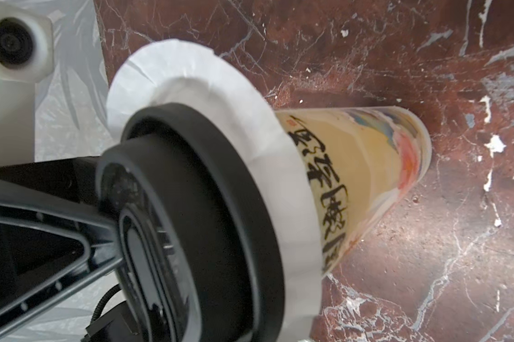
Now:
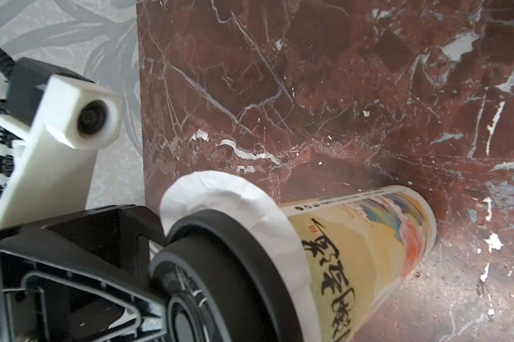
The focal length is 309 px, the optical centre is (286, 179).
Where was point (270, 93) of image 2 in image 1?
[240, 35]
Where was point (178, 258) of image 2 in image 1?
[121, 156]
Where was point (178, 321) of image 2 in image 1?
[130, 239]
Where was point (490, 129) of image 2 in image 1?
[482, 17]
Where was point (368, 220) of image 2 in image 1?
[356, 123]
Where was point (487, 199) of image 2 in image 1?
[485, 98]
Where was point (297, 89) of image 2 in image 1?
[267, 24]
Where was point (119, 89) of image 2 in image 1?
[83, 70]
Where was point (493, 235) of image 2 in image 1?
[494, 137]
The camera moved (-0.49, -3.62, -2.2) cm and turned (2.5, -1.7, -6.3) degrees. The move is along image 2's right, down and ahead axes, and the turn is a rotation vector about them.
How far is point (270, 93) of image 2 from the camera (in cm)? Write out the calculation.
Match in image 1: (240, 35)
Lens distortion: small, but non-square pixels can throw off triangulation
Depth by eye ≈ 33.6 cm
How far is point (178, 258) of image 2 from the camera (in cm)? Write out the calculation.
Match in image 1: (121, 156)
Lens distortion: small, but non-square pixels can throw off triangulation
Depth by eye ≈ 11.9 cm
